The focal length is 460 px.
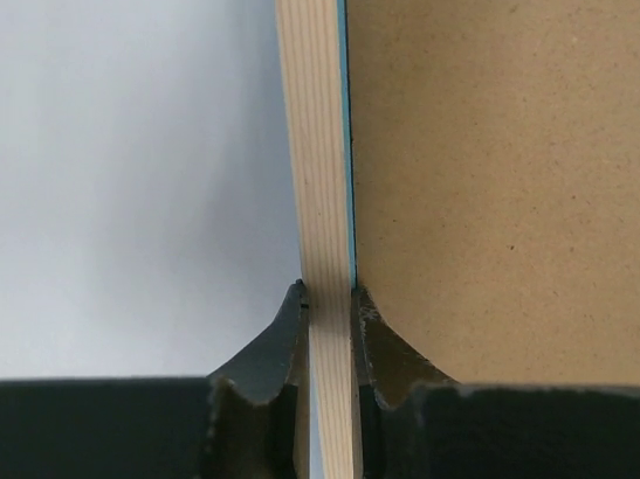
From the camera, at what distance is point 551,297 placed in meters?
0.146

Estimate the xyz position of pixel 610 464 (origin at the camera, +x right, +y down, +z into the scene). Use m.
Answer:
(0.019, 0.015, 0.029)

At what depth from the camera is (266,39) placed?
0.446ft

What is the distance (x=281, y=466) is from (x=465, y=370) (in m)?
0.121

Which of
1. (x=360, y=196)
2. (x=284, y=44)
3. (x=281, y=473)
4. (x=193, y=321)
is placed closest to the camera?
(x=281, y=473)

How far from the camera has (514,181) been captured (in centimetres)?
13.4

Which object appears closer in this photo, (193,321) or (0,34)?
(0,34)

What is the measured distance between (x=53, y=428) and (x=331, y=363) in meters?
0.124

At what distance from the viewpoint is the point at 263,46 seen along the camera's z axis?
5.40 inches

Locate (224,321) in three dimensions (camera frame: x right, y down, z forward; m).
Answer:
(-0.040, 0.034, 0.192)

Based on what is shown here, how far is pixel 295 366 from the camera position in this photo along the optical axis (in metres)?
0.085

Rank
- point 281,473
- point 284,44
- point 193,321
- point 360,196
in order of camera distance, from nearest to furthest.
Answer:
1. point 281,473
2. point 284,44
3. point 360,196
4. point 193,321

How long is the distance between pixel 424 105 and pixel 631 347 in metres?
0.107

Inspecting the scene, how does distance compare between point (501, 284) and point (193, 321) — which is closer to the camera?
point (501, 284)

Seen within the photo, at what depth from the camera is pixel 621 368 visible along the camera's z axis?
0.152m

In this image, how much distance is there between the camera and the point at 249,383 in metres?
0.074

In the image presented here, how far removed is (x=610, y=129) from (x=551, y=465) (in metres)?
0.126

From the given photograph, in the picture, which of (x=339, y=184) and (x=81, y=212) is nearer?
(x=339, y=184)

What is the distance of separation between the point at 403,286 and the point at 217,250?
71 millimetres

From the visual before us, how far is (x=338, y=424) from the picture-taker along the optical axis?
0.527ft

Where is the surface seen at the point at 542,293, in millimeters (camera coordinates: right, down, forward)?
(73, 18, 146)

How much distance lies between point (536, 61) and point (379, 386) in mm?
99

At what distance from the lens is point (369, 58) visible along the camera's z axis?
128 millimetres
